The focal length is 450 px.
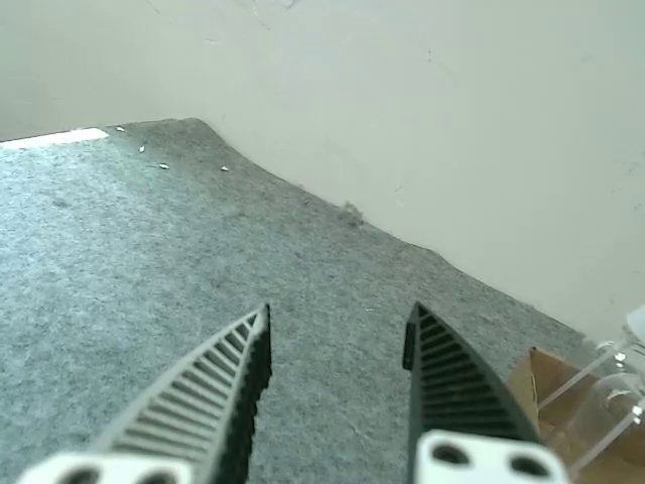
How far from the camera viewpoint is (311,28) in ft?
1.538

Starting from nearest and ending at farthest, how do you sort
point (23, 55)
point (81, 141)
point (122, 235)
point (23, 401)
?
point (23, 401), point (122, 235), point (81, 141), point (23, 55)

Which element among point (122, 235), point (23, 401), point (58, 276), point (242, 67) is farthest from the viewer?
point (242, 67)

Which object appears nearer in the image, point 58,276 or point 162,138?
point 58,276

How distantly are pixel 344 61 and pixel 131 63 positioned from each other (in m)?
0.306

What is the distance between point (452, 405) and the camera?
0.300 feet

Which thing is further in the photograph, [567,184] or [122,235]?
[567,184]

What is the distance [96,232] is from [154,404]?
30.9 cm

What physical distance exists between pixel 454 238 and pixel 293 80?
243 mm

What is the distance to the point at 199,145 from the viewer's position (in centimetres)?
53.9

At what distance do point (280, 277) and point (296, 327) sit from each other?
0.189 feet

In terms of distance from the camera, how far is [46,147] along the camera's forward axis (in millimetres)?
445

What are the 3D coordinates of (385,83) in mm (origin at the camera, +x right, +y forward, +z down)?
(64, 453, -159)

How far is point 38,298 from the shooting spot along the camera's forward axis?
0.284 m

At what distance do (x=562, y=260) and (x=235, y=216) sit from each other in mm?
315

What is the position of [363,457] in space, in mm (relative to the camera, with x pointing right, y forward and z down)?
(23, 255, 120)

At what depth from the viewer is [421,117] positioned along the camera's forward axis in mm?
448

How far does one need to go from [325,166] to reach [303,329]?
0.238 metres

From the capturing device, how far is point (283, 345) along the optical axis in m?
0.311

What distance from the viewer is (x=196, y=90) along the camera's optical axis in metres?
0.563

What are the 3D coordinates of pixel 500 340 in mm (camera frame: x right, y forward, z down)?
(154, 392, 84)

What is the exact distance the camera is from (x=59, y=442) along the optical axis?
216 mm

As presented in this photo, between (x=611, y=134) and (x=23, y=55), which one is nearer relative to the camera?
(x=611, y=134)
